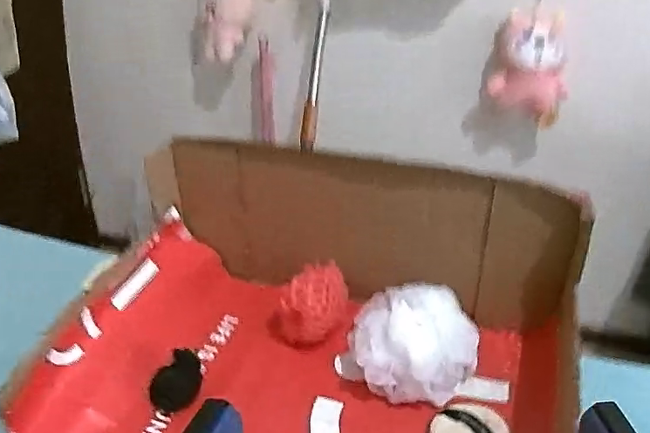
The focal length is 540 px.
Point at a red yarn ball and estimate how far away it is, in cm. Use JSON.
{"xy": [311, 311], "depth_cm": 39.2}
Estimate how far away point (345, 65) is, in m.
1.256
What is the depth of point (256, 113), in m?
1.383
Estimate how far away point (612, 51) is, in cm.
108.7
